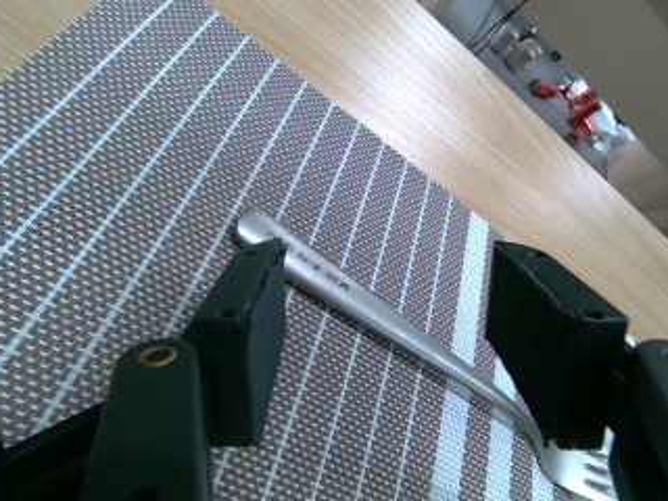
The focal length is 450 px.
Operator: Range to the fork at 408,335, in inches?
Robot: 5.9
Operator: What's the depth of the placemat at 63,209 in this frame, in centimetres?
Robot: 11.2
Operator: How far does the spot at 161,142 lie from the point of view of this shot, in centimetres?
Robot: 13.4
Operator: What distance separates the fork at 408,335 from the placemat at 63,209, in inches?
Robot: 4.2
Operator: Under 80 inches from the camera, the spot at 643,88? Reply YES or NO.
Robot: YES.
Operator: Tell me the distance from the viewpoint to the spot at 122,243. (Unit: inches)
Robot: 4.6
